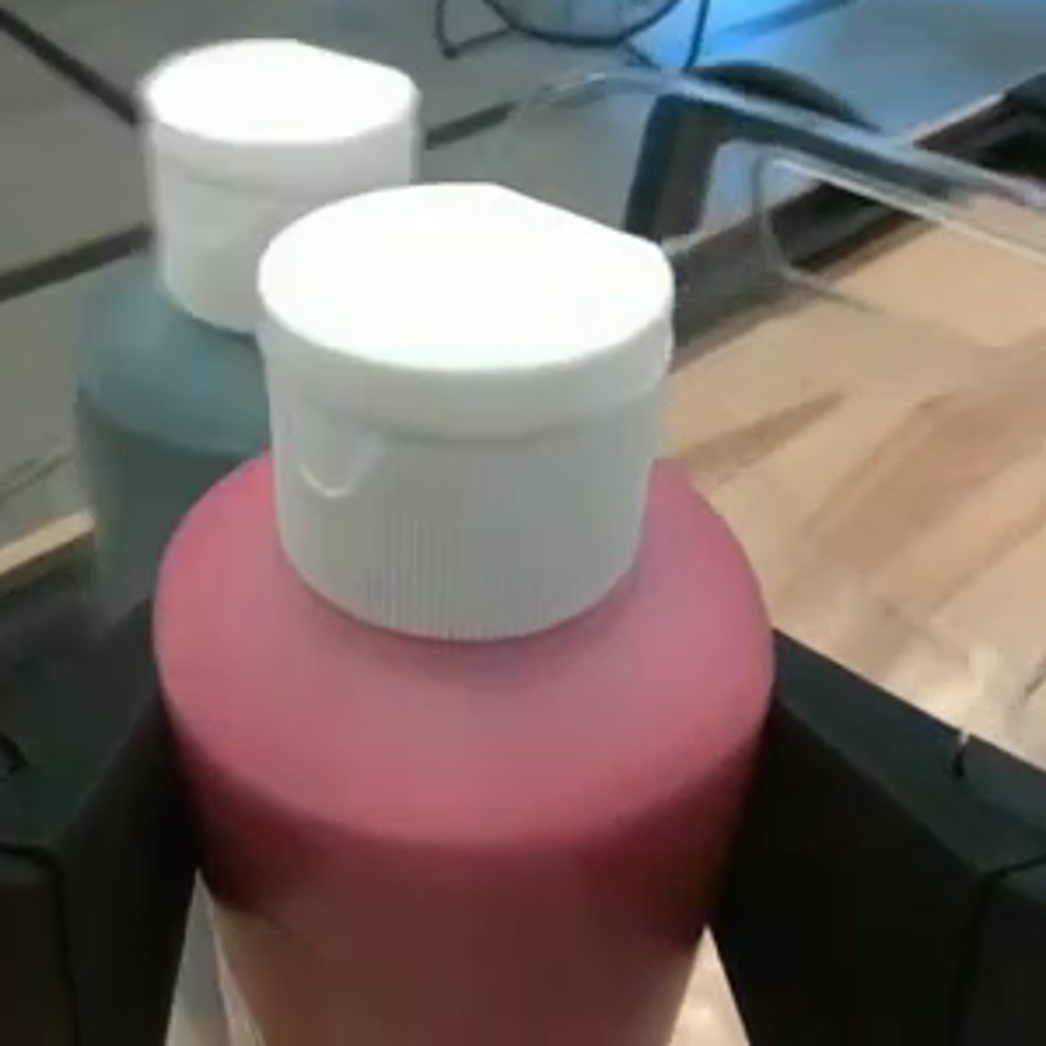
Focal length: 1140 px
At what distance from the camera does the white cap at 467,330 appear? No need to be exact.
From the viewpoint of this photo, the white cap at 467,330 is 0.07 m away.
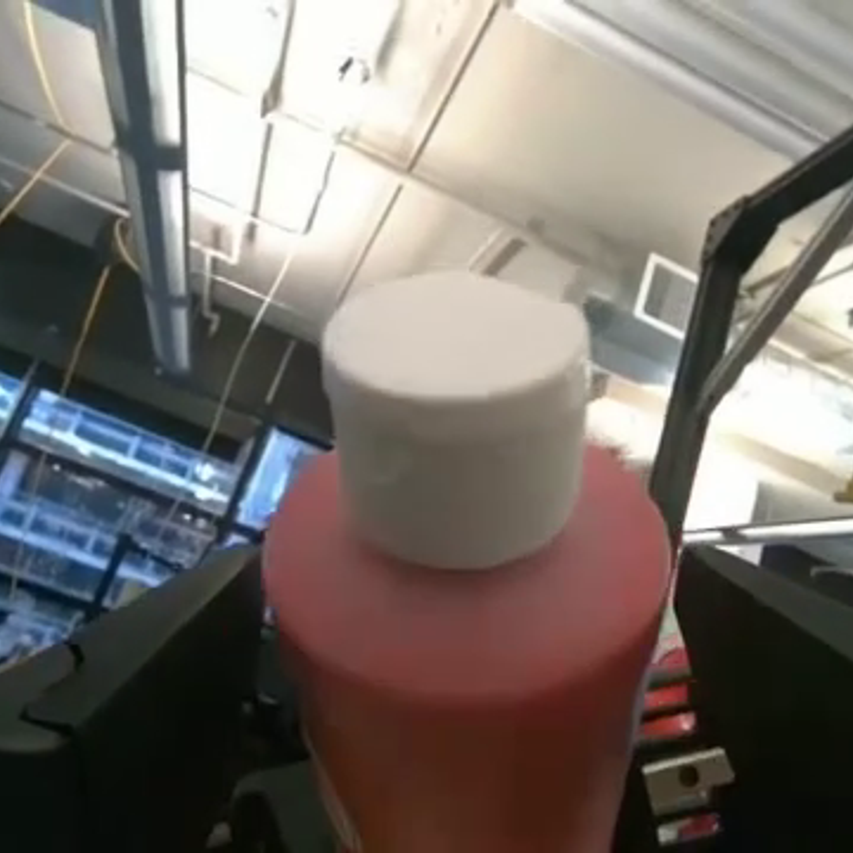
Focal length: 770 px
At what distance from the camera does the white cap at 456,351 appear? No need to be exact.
From the viewpoint of this photo, the white cap at 456,351 is 0.08 m away.
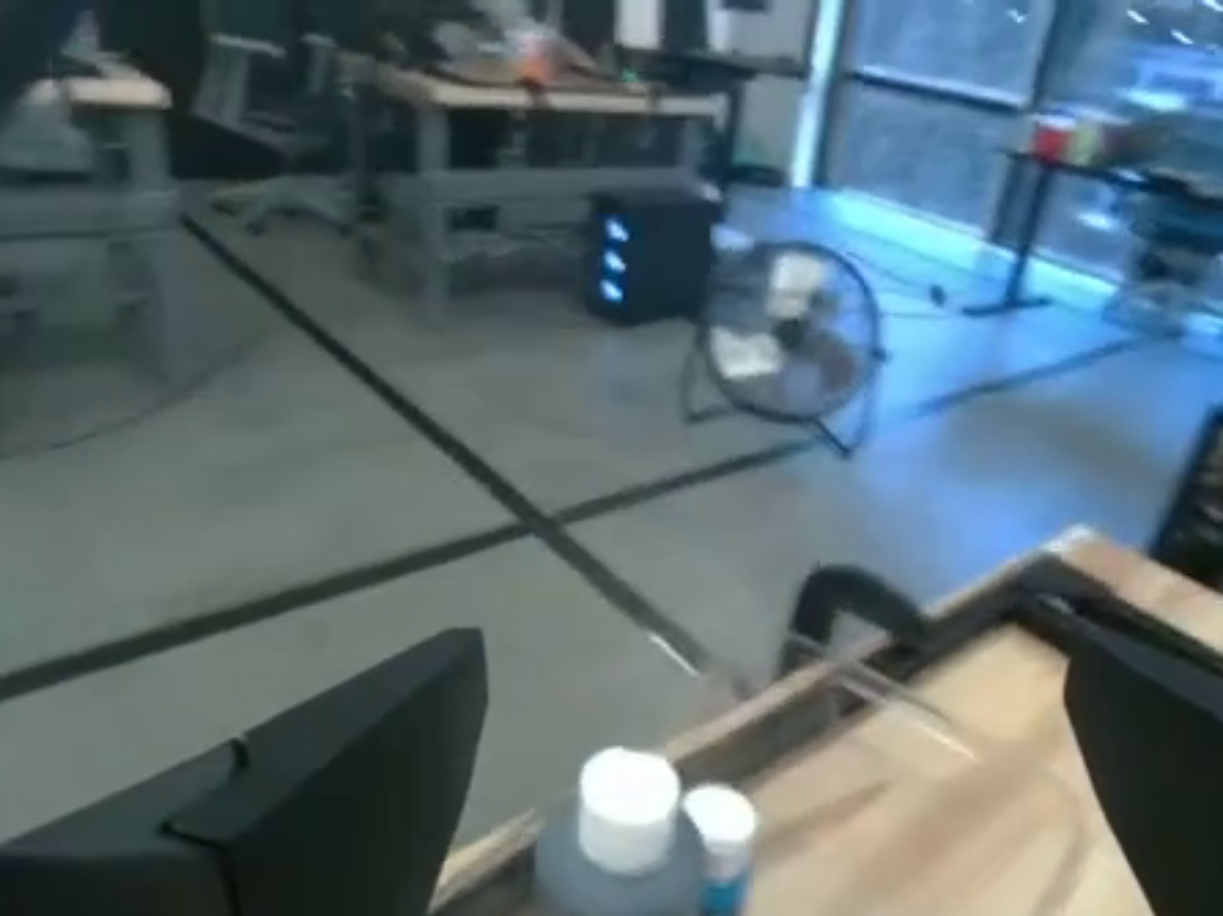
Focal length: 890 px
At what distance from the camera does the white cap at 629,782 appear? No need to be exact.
From the viewpoint of this photo, the white cap at 629,782 is 0.24 m away.
